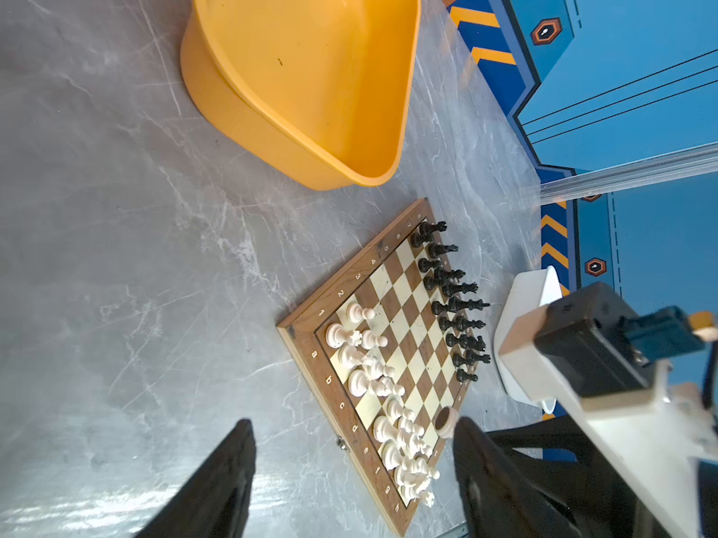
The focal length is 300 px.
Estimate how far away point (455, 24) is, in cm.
52.9
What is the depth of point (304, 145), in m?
0.18
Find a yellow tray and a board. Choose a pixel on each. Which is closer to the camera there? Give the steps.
Yellow tray: pixel (296, 73), depth ≈ 25.7 cm
Board: pixel (380, 279), depth ≈ 29.5 cm
Comparison: 25.7 < 29.5
Closer: yellow tray
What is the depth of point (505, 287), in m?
0.59
